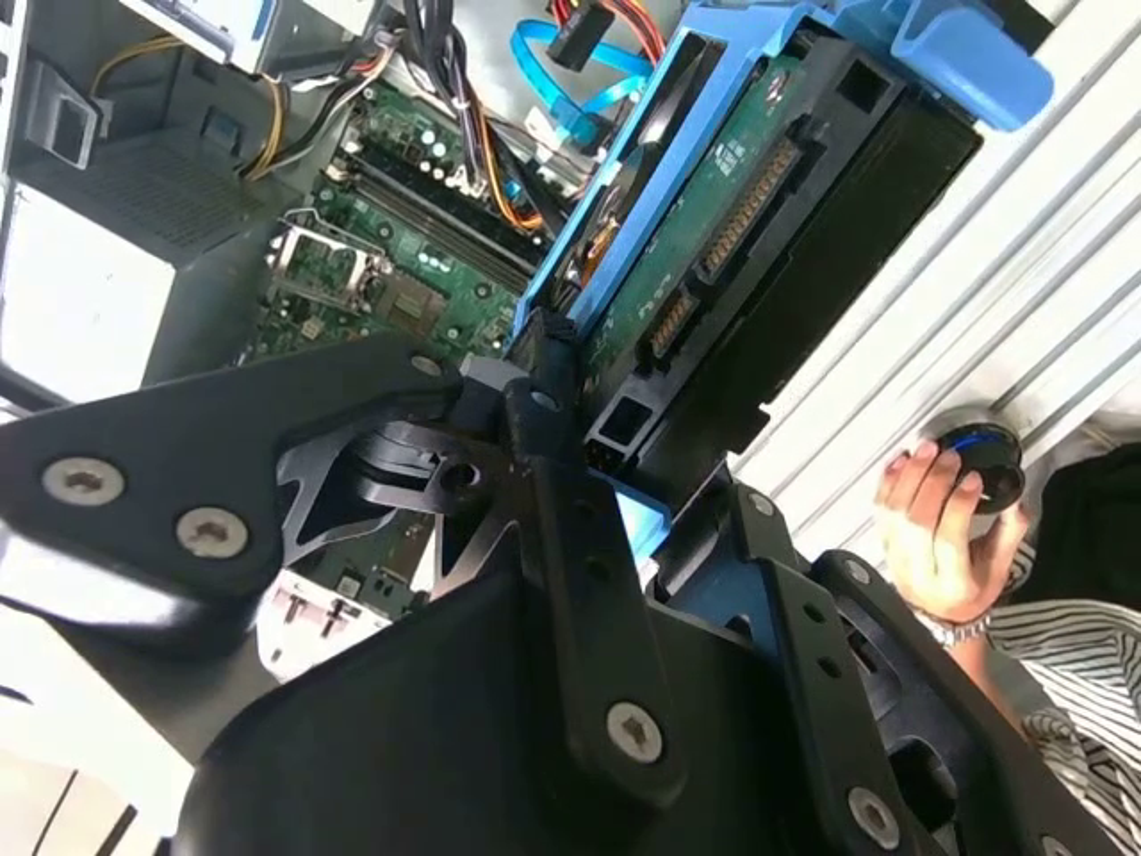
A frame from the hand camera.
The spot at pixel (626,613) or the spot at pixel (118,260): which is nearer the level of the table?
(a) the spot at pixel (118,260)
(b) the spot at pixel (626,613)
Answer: a
